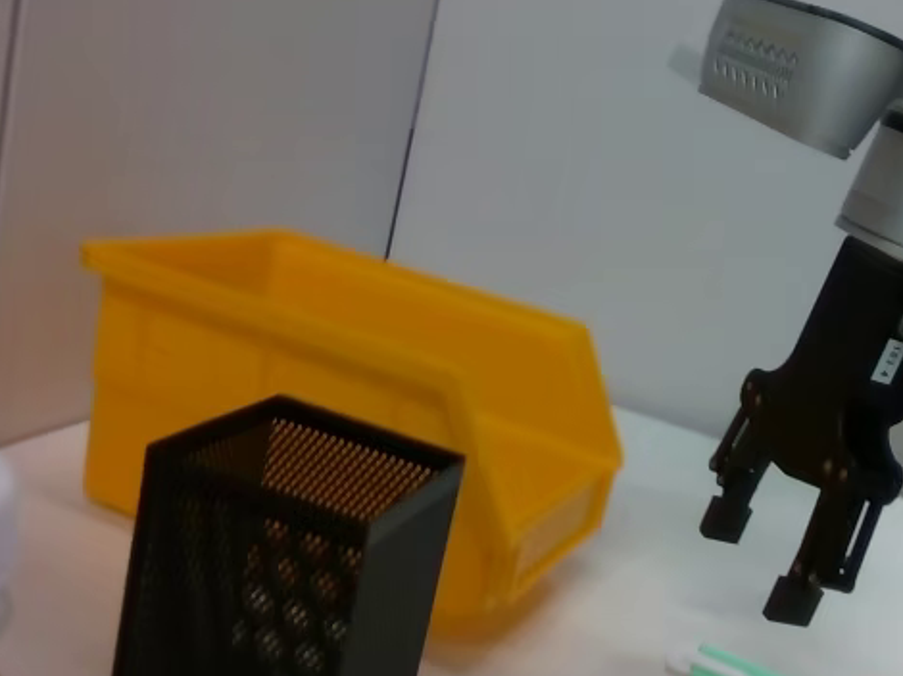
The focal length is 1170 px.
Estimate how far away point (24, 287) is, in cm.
56.2
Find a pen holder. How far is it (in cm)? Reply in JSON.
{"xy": [291, 538], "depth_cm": 32.4}
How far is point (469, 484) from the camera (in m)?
0.441
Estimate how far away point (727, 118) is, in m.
0.851
